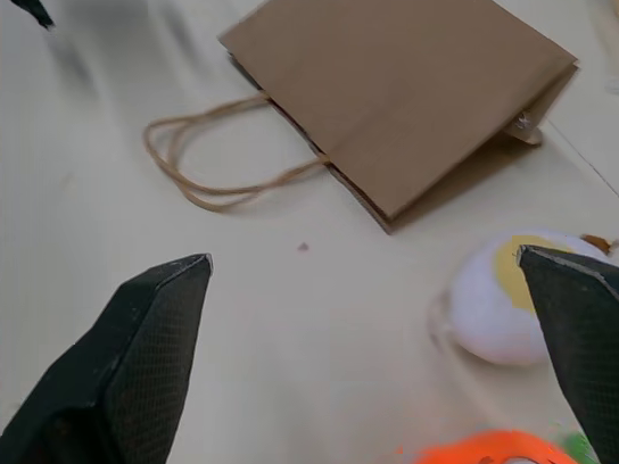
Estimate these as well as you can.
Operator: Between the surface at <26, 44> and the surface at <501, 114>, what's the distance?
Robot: About 34.4 centimeters.
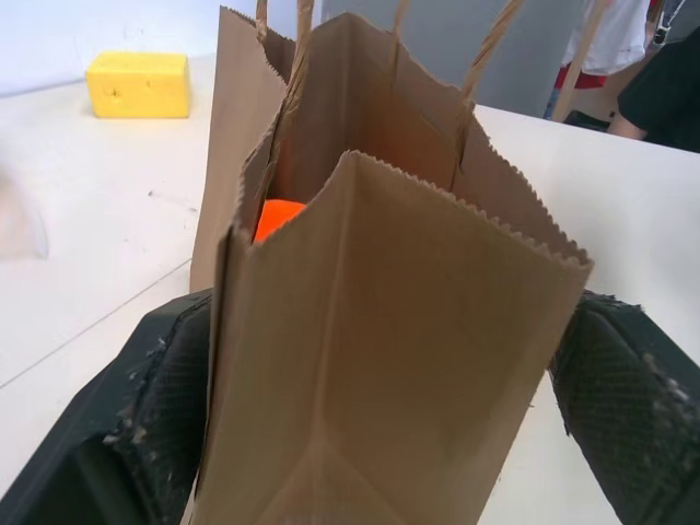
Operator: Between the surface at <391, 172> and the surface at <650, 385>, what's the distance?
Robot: About 5.3 centimeters.
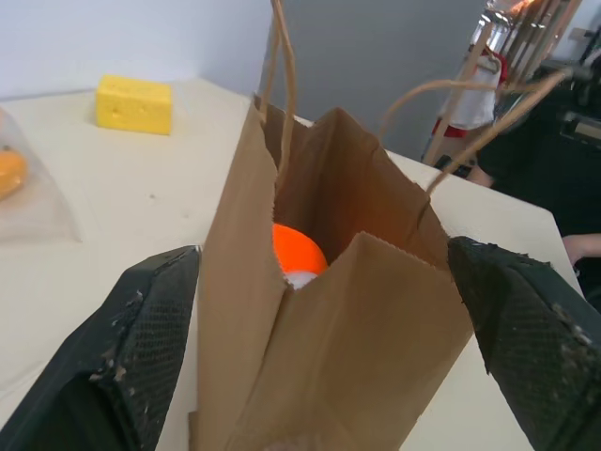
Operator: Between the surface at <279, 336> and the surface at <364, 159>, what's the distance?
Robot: About 17.2 centimeters.
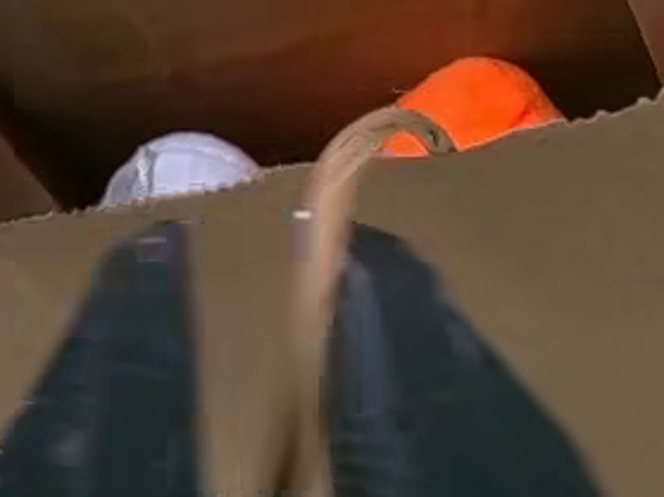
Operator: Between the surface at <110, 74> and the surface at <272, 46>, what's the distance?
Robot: About 4.9 centimeters.
